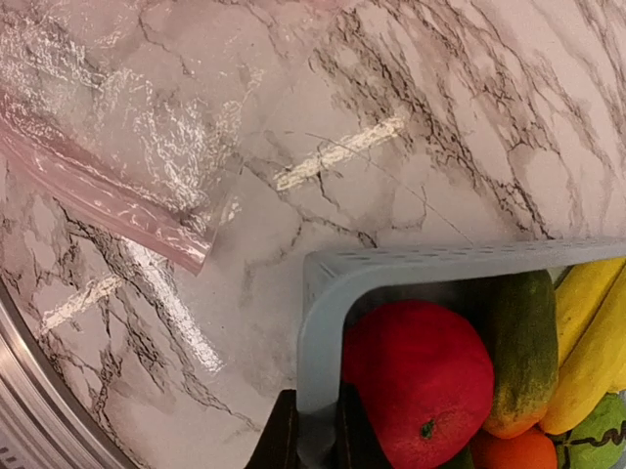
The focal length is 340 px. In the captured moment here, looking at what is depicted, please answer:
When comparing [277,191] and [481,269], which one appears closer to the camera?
[481,269]

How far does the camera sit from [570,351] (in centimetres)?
14.7

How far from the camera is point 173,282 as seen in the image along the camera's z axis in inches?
6.37

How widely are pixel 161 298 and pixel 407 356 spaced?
122 mm

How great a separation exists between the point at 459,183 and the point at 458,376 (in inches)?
4.41

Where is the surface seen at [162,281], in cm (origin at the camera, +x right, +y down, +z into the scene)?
(-7.3, 2.6, 16.1)

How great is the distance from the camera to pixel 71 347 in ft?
0.514

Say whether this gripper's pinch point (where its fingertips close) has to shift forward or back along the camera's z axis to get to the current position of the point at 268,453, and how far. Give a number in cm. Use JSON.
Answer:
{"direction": "back", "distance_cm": 3.3}

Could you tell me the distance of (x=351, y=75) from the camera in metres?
0.163

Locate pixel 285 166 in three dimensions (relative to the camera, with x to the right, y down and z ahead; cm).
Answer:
(-1.0, -3.2, 16.4)

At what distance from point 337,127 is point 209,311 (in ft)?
0.375

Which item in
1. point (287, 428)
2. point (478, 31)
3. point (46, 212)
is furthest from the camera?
point (478, 31)

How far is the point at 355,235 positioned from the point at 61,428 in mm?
231

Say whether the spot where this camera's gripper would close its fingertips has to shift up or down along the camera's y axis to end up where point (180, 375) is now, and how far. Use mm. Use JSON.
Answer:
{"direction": "down", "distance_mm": 28}

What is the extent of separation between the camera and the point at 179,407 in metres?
0.169

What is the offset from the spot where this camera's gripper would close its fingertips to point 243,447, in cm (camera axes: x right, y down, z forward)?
(-3.9, 8.2, 8.3)

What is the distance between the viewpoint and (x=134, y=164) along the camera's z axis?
15.3 centimetres

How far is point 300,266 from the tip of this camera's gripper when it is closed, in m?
0.084

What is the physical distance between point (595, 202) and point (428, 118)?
16.7 centimetres

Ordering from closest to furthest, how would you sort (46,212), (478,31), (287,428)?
(287,428)
(46,212)
(478,31)

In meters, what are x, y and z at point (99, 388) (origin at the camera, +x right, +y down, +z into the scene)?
(-0.123, 0.094, 0.161)

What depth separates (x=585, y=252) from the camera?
9.1 centimetres

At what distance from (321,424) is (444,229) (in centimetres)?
13.5

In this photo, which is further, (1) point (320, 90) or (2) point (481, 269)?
(1) point (320, 90)

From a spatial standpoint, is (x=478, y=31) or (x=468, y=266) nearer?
(x=468, y=266)

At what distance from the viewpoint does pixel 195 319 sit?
0.165 m

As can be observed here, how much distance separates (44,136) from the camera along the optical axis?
141 mm
